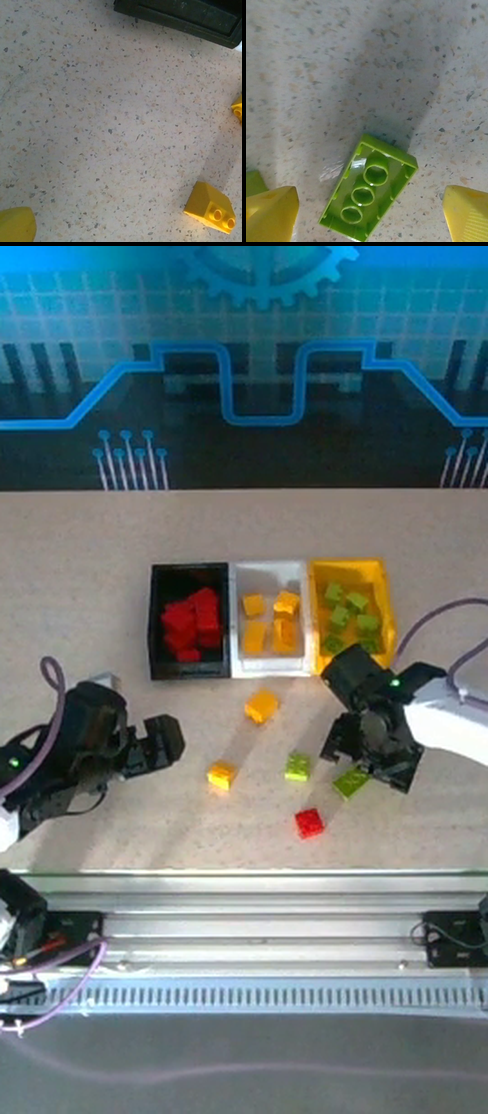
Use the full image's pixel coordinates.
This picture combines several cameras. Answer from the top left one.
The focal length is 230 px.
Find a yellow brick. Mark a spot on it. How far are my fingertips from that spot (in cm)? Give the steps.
Where the fingertips would meet: at (146, 219), depth ~ 9.3 cm
Yellow brick: at (211, 208), depth ~ 18.6 cm
Forward = object depth - fingertip depth = 18.6 - 9.3 = 9.3 cm
Right of the fingertips ~ 5.4 cm
Down from the fingertips ~ 2.5 cm
Distance = sqrt(forward**2 + right**2 + down**2) = sqrt(9.3**2 + 5.4**2 + 2.5**2) = 11.0 cm
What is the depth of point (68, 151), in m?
0.173
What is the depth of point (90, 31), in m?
0.188
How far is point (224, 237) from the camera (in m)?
0.224
